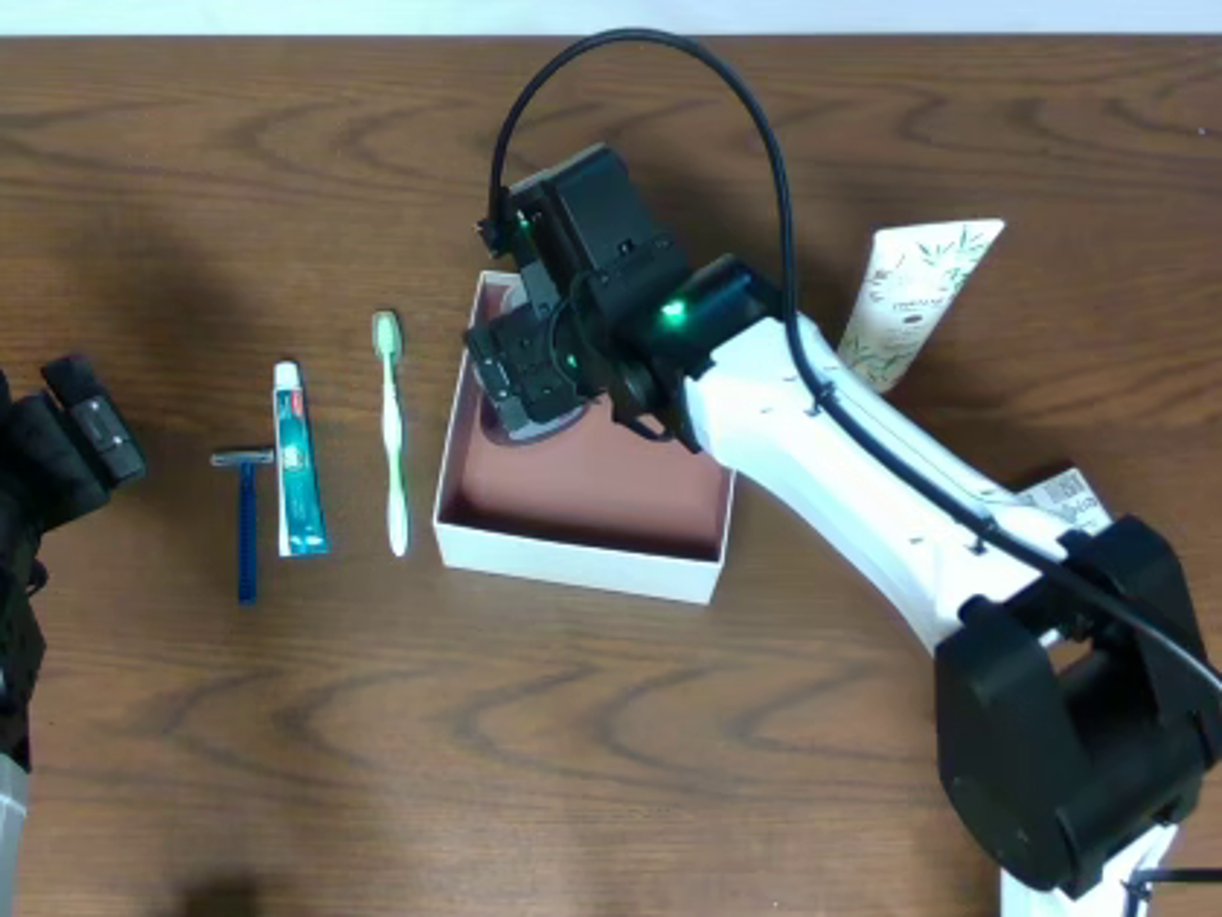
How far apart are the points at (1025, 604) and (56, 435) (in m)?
0.436
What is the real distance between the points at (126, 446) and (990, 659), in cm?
42.1
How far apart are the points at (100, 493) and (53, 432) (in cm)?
3.8
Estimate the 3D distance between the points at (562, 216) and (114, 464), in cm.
25.5
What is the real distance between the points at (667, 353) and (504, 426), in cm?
21.9
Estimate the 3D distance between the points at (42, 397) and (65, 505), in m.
0.057
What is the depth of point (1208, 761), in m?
0.508
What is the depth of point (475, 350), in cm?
78.2
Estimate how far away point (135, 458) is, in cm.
66.5
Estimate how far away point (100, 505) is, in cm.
65.1
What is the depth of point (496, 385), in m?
0.789
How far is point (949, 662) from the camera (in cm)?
46.9
